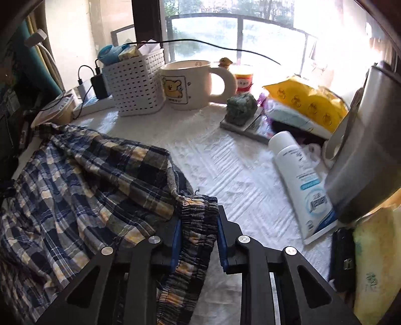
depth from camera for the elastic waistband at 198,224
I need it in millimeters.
105
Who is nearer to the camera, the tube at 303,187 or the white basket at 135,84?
tube
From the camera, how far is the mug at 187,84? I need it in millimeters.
223
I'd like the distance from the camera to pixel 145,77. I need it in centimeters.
20.8
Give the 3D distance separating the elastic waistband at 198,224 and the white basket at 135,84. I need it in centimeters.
24.4
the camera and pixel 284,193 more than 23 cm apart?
No.
